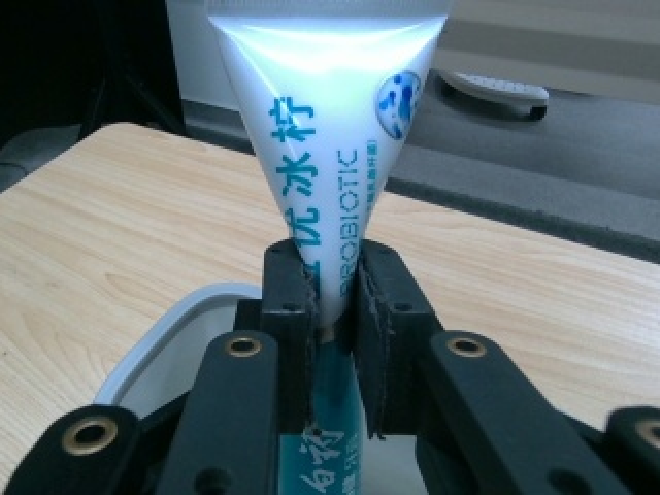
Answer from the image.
Of the point at [434, 120] and the point at [376, 40], which is a longer way from the camera? Answer: The point at [434, 120]
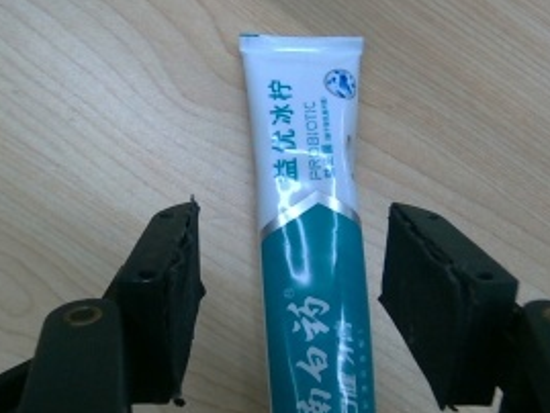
Of the point at [426, 25] and the point at [9, 293], which is a longer way from the camera? Answer: The point at [426, 25]
